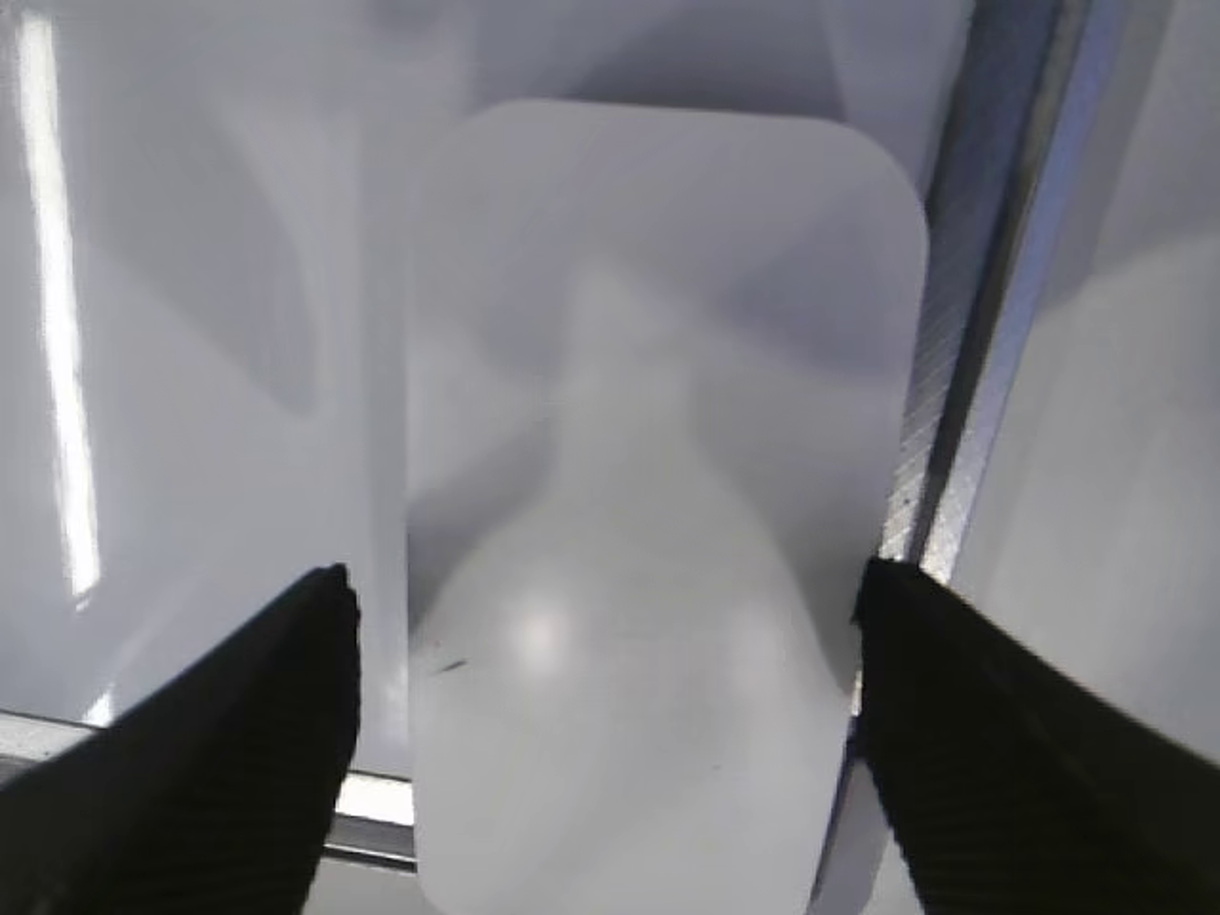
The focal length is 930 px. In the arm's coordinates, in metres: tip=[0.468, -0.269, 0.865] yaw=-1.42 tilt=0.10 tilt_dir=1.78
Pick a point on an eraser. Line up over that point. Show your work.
Eraser: pixel (658, 517)
Going straight down, the gripper lands at: (610, 581)
Gap right in the picture ~ 0.006 m
Gap up in the picture ~ 0.009 m
Picture right, in the arm's axes = (cos(yaw), sin(yaw)) = (cos(-1.42), sin(-1.42)) = (0.150, -0.989)
Picture up, in the arm's axes = (-sin(yaw), cos(yaw)) = (0.989, 0.150)
Move = gap right * picture right + gap up * picture up = 0.006 * (0.150, -0.989) + 0.009 * (0.989, 0.150) = (0.010, -0.005) m
Goal = tip + move = (0.468, -0.269) + (0.010, -0.005) = (0.478, -0.274) m
Distance to move = sqrt(0.010**2 + (-0.005)**2) = 0.011 m
Lined up already (within 0.02 m)? 0.011 < 0.02, so yes
